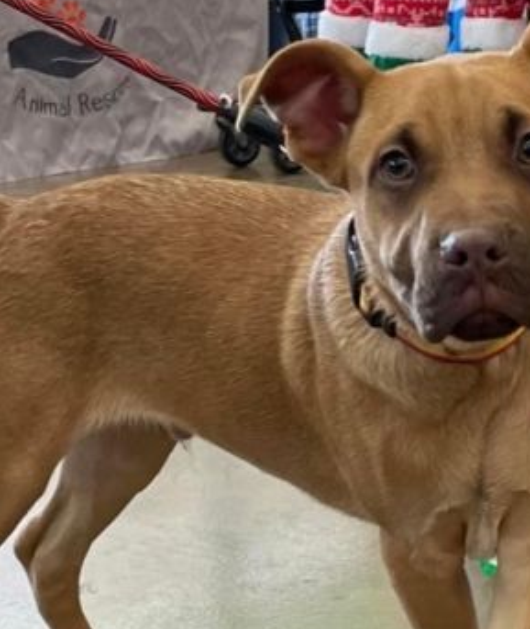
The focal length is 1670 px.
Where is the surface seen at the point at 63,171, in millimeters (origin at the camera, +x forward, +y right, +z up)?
(7934, -939, 664)

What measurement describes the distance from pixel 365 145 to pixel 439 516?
0.45 meters

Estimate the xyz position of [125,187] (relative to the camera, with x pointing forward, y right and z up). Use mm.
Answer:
(2396, -196, 178)

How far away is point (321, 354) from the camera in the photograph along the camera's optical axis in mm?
2099

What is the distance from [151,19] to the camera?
8.24m

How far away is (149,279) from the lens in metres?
2.28

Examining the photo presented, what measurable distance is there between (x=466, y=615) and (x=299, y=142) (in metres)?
0.62

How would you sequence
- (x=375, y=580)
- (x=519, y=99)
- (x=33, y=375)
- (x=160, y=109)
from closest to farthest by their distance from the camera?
(x=519, y=99) < (x=33, y=375) < (x=375, y=580) < (x=160, y=109)

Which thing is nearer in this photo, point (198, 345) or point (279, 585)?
point (198, 345)

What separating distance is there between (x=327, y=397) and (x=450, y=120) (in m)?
0.41

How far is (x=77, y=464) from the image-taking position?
8.42 ft

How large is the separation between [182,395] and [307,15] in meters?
7.79

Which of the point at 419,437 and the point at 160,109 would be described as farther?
the point at 160,109

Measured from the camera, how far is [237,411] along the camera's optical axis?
7.40ft

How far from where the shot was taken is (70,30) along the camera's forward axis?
2.88 meters

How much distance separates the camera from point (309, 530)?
3.22m

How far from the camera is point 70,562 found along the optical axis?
99.3 inches

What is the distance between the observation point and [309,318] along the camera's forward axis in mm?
2160

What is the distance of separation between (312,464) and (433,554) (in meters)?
0.27

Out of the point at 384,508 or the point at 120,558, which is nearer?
the point at 384,508

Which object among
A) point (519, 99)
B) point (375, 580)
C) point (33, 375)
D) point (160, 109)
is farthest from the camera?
point (160, 109)

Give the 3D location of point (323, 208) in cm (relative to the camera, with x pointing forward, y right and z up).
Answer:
(240, 8, 15)

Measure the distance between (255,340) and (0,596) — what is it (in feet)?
3.28
